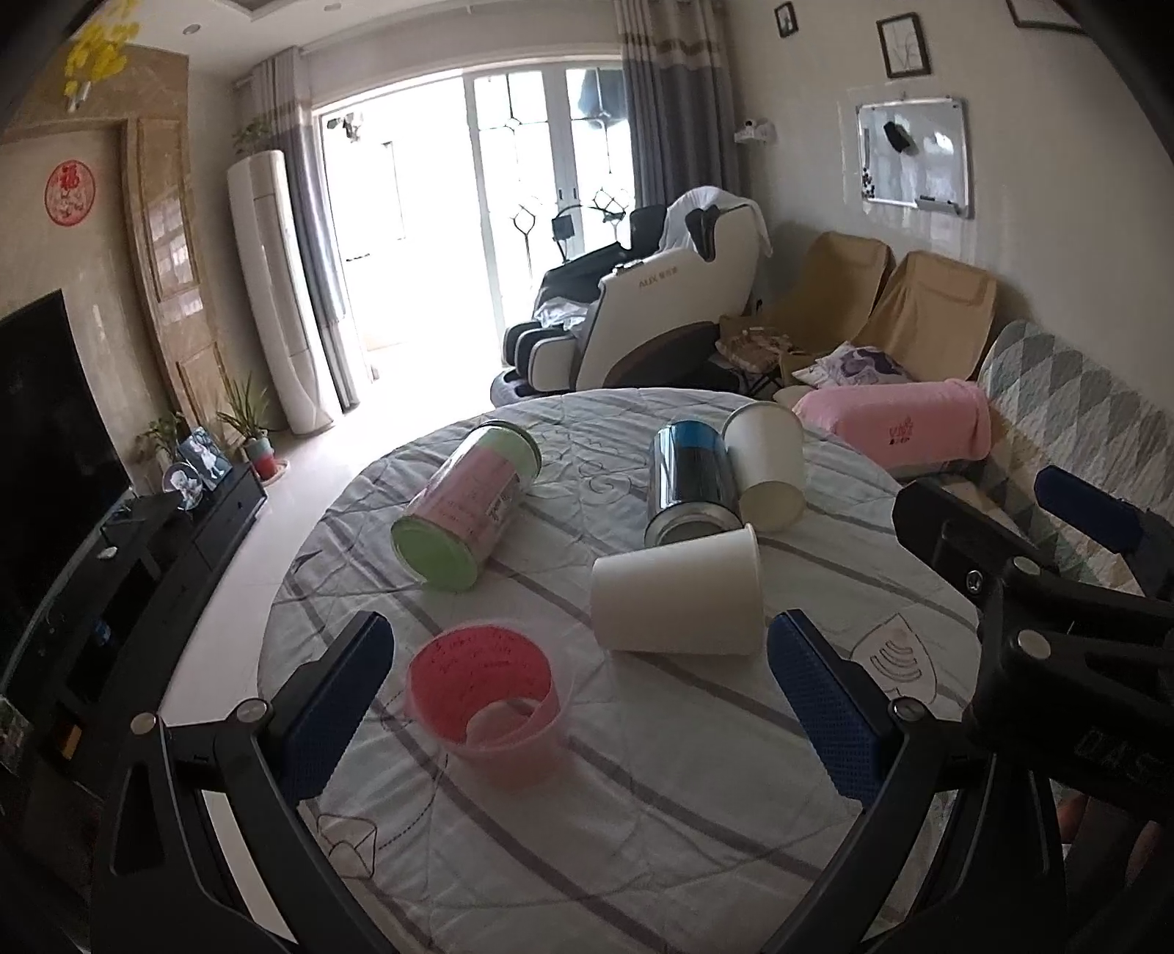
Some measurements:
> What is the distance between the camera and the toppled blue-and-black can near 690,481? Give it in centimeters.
roughly 28.6 cm
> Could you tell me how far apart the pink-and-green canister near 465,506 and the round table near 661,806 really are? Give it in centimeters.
roughly 21.3 cm
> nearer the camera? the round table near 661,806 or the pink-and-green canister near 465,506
the round table
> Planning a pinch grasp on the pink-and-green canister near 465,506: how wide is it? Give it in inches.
roughly 2.5 in
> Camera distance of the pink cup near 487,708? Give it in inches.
roughly 8.6 in
